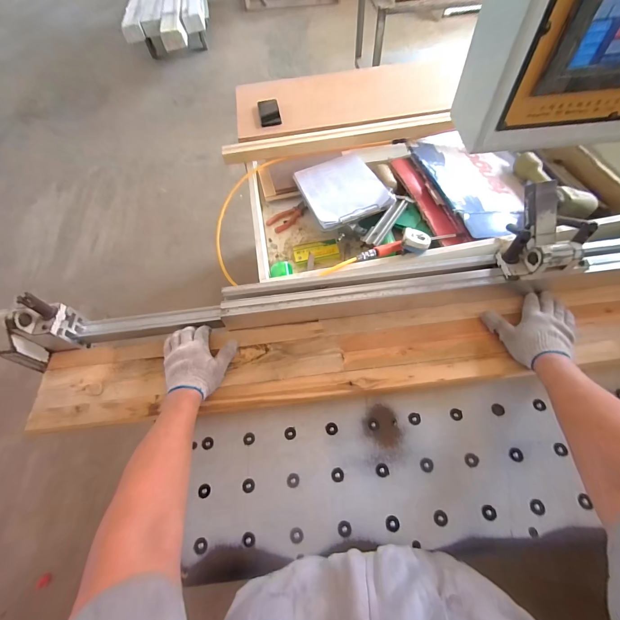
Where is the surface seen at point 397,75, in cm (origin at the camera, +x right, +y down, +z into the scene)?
(35.4, -94.7, 122.4)

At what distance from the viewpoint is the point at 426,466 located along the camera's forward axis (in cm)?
51.1

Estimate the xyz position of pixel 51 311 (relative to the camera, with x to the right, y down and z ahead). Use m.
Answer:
(-0.498, 0.002, 0.582)

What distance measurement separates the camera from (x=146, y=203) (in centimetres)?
210.8

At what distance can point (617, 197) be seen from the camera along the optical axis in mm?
788

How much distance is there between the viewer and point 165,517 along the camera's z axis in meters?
0.338

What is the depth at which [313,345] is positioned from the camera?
60.4 cm

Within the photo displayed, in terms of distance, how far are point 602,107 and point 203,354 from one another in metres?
0.742

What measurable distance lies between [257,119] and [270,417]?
3.380 ft

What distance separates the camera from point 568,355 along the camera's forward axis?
1.674 feet

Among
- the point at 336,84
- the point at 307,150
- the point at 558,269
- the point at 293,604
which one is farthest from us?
the point at 336,84

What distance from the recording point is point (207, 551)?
471 millimetres

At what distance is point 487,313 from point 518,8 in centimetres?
44.6

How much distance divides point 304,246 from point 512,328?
1.723 ft

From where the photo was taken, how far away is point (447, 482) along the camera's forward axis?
19.67 inches

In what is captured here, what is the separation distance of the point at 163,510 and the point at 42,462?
1.684 metres

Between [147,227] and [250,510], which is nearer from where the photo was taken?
[250,510]

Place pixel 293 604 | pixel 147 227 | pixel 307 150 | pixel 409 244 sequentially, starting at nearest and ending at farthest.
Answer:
pixel 293 604 < pixel 409 244 < pixel 307 150 < pixel 147 227

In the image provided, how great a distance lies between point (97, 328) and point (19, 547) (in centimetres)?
139.6

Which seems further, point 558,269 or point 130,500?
point 558,269

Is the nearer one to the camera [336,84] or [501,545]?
[501,545]

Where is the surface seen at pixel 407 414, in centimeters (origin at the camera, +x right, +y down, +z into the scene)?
(17.9, 19.1, 55.4)

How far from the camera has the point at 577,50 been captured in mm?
384
